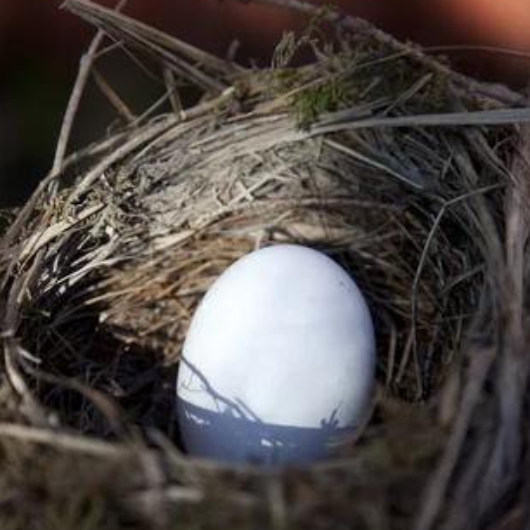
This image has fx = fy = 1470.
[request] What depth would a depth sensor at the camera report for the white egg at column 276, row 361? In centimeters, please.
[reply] The camera sees the white egg at column 276, row 361 at a depth of 30.7 centimetres.
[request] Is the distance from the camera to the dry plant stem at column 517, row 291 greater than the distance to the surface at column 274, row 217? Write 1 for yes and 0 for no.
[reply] 0
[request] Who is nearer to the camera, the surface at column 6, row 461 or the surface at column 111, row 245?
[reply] Measured from the camera, the closer of the surface at column 6, row 461 and the surface at column 111, row 245 is the surface at column 6, row 461.
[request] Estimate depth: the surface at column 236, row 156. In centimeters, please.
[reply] The range from the camera to the surface at column 236, row 156 is 35.5 centimetres.
